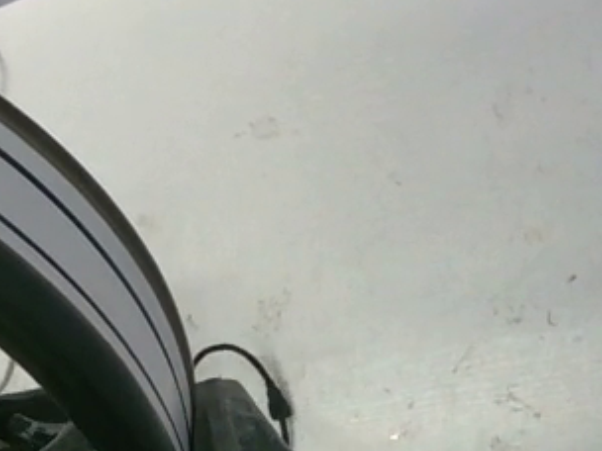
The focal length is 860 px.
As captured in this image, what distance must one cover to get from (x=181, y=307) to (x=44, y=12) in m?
0.34

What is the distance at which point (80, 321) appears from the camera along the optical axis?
0.09m

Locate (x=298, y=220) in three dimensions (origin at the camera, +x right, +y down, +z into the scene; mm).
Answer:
(-4, -3, 640)

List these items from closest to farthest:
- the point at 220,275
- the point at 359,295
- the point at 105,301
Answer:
the point at 105,301 → the point at 359,295 → the point at 220,275

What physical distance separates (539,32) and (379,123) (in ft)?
0.39

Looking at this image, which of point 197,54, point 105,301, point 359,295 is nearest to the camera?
point 105,301

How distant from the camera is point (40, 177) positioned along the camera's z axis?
9.8 cm

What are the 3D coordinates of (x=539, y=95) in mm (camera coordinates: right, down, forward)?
(154, -84, 595)

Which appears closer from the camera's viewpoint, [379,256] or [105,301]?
[105,301]

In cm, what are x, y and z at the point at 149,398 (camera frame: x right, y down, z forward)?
(-1.7, 2.0, 9.5)

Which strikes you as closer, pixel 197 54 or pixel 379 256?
pixel 379 256

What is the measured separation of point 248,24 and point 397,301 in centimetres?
26.4

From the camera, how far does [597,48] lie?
1.935 feet

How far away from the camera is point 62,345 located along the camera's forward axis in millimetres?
85

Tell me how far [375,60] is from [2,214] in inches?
22.94

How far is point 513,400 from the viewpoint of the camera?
21.57 inches

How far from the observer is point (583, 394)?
0.53 metres

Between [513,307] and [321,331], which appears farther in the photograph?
[321,331]

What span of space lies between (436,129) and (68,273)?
1.785ft

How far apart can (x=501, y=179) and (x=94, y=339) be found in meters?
0.53

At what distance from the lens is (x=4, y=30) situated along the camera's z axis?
2.694ft

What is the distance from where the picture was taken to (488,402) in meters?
0.55

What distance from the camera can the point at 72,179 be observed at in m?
0.10
